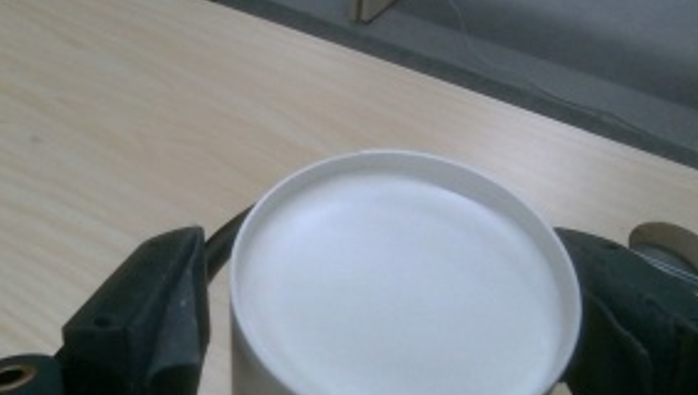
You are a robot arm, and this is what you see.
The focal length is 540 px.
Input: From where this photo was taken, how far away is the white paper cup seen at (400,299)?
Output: About 3.2 in
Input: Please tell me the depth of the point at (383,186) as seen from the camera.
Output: About 3.8 in
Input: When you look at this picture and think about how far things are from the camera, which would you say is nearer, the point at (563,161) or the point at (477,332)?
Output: The point at (477,332)
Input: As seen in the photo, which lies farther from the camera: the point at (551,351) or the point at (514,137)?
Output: The point at (514,137)
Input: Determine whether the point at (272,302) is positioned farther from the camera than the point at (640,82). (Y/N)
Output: N
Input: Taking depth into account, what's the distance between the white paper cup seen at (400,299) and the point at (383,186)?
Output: About 0.9 in
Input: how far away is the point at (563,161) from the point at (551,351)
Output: About 11.7 in
